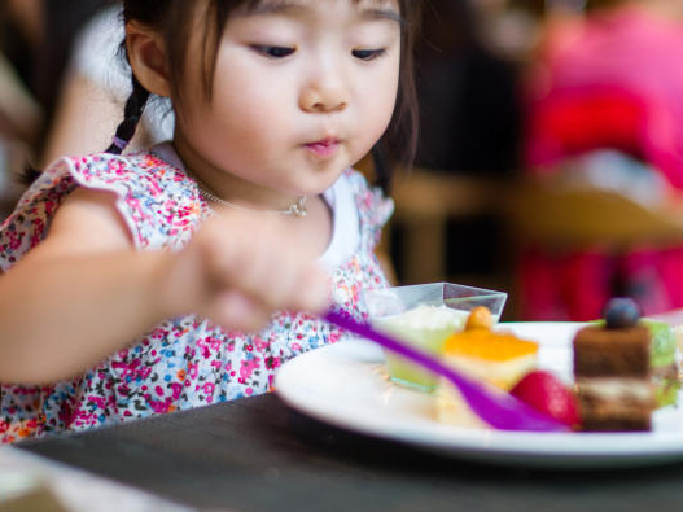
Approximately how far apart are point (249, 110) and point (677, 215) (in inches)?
99.3

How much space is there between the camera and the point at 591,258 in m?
3.65

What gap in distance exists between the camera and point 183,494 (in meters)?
0.73

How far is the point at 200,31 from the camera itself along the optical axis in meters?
1.17

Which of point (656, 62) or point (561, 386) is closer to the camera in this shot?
point (561, 386)

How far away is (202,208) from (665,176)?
8.43 ft

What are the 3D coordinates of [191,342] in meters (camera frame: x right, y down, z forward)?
(-0.16, 0.09, 1.23)

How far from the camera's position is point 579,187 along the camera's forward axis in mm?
3443

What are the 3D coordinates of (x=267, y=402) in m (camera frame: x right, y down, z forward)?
(-0.06, 0.13, 0.99)

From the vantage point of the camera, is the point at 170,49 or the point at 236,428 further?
the point at 170,49

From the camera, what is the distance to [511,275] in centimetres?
602

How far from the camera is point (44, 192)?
1.23 m

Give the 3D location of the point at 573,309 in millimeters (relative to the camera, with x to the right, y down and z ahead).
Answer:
(779, 180, 3727)

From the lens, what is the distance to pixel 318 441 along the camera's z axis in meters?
0.86

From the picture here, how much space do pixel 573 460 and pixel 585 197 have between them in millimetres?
2765

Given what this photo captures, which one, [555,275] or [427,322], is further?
[555,275]

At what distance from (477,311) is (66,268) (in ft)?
1.16

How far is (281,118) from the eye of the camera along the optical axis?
3.81 feet

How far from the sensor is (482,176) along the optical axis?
5459 millimetres

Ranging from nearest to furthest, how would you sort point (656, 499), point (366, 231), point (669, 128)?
1. point (656, 499)
2. point (366, 231)
3. point (669, 128)

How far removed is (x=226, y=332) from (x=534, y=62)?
642cm

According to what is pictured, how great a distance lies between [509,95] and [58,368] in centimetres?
445

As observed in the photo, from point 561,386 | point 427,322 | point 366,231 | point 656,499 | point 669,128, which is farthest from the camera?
point 669,128
